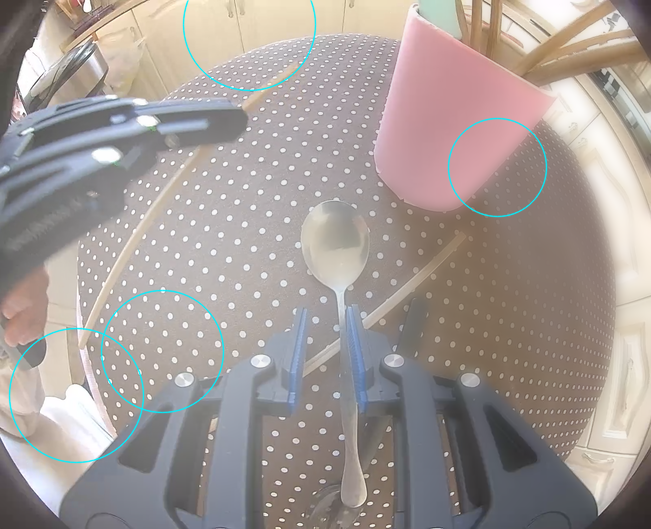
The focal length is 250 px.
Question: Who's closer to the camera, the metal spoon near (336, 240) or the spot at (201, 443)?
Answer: The spot at (201, 443)

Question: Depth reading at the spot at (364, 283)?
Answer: 5.9 in

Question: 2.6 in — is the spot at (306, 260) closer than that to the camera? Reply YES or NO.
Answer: NO

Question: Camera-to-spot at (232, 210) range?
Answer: 6.2 in

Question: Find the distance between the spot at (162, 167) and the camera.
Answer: 6.6 in

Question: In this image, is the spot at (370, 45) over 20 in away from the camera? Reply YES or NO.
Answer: NO

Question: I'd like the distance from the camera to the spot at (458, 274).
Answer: 6.0 in

